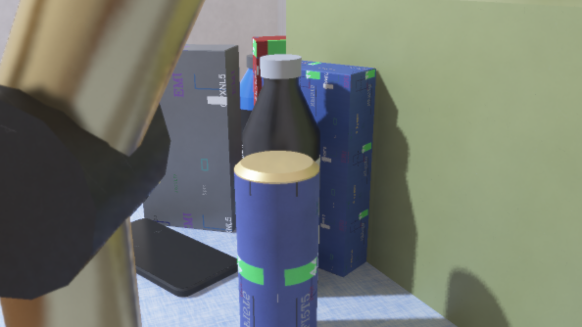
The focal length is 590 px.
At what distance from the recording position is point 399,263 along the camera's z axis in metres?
0.48

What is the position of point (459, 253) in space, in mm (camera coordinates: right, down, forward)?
(117, 63, 417)

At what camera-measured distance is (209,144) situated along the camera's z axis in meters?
0.55

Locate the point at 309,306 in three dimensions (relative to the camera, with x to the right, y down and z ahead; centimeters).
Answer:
(1.2, 9.3, 37.9)

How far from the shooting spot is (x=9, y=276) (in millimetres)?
214

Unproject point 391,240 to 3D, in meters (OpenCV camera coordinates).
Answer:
(0.082, 0.063, 0.485)

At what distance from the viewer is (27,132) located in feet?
0.64

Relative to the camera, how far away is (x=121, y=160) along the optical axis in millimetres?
227

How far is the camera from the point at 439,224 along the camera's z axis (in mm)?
431

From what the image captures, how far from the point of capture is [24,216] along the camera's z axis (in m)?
0.20

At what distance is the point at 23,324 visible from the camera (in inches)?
9.32

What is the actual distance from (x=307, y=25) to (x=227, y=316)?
275 mm

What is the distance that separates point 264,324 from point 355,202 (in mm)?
149

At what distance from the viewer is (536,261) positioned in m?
0.36
